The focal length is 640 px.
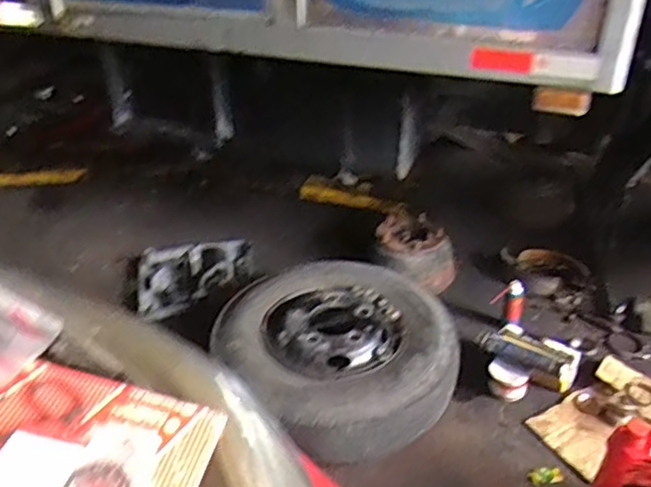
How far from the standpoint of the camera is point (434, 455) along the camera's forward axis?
1764mm

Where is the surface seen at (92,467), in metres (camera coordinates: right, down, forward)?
(-0.206, 0.198, 0.568)

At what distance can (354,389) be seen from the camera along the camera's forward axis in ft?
5.63

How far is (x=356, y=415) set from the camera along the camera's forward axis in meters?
1.70

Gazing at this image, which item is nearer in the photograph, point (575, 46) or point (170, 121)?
point (575, 46)

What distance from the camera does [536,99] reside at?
5.655 feet

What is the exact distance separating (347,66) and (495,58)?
46.7 cm

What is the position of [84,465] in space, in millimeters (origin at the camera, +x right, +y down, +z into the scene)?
(-213, 196, 570)

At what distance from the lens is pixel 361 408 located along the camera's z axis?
171.6 cm

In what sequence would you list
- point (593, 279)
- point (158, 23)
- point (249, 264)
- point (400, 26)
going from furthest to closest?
point (249, 264) → point (593, 279) → point (158, 23) → point (400, 26)

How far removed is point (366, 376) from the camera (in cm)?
174.4

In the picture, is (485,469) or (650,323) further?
(650,323)

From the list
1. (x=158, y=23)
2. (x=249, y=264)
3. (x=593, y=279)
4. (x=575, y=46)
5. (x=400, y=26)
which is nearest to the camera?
(x=575, y=46)

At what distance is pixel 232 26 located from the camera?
2.00 m

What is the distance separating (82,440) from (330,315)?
136.2cm

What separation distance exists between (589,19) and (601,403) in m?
1.05

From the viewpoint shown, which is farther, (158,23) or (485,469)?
(158,23)

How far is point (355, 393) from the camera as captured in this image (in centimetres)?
171.5

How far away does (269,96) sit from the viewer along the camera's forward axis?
2279mm

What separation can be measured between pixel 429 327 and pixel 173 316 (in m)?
1.01

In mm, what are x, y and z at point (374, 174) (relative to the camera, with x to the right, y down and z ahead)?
(195, -272, 2546)

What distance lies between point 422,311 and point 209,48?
3.583 feet

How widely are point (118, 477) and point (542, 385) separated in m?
1.63
